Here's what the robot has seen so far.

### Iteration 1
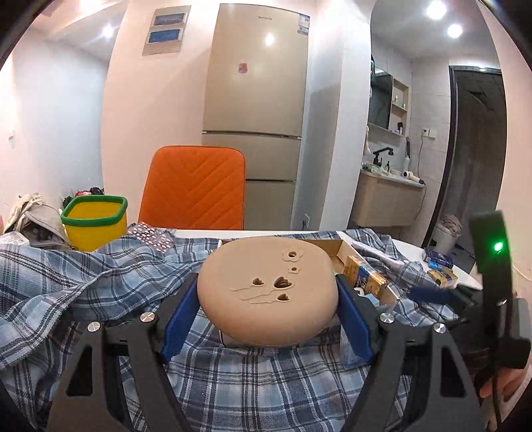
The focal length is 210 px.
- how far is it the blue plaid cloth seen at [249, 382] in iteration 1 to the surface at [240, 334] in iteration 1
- About 0.136 metres apart.
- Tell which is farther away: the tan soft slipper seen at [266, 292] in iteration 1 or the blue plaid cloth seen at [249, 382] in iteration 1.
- The blue plaid cloth, I'd say.

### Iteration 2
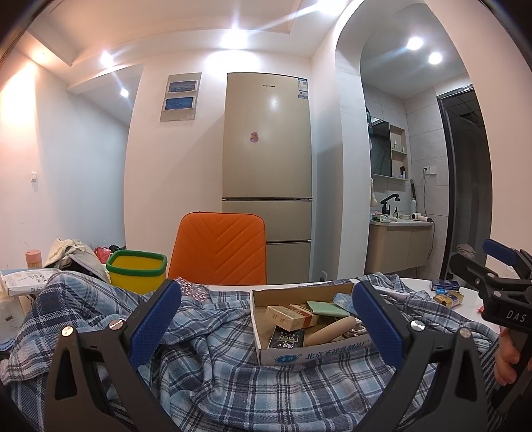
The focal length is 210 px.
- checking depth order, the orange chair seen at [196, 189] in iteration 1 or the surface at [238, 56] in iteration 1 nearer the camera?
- The orange chair seen at [196, 189] in iteration 1.
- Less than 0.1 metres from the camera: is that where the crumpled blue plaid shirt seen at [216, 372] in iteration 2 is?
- no
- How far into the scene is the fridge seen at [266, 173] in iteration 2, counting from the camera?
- Depth: 1.118 metres.
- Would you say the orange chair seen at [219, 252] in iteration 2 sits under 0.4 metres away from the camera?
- no
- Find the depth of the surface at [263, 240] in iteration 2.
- Approximately 0.686 metres.
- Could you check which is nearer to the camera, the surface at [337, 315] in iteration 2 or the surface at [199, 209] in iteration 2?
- The surface at [337, 315] in iteration 2 is closer.
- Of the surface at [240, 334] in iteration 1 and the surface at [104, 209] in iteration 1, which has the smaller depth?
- The surface at [240, 334] in iteration 1 is nearer.
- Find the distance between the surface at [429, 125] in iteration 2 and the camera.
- The surface at [429, 125] in iteration 2 sits about 1.472 metres away.
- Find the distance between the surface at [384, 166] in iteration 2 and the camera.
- I'd estimate 1.719 metres.
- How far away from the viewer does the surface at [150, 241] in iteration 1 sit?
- The surface at [150, 241] in iteration 1 sits about 0.337 metres away.
